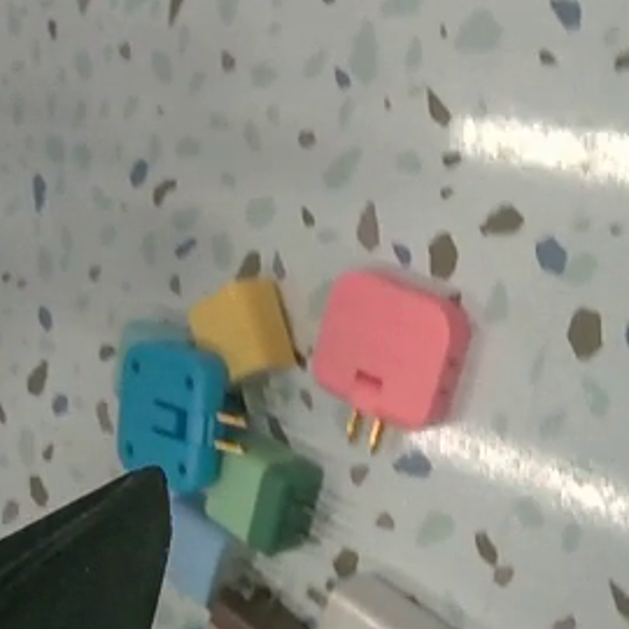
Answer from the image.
Suppose the green block located at 264,495 slid a tiny bit left within the picture. Would its on-screen distance from the pink plug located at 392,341 grow?
=> yes
Picture a shutter sliding up over the image from the bottom. Which gets covered first: the green block located at 264,495 or the pink plug?
=> the green block
Suppose a tracker confused the two and placed the pink plug at the green block located at 264,495's location. In the image, is its error toward the right or left?
=> left
If y coordinates were measured upward from the bottom edge of the photo, which of the pink plug or the green block located at 264,495 would have the larger y?
=> the pink plug
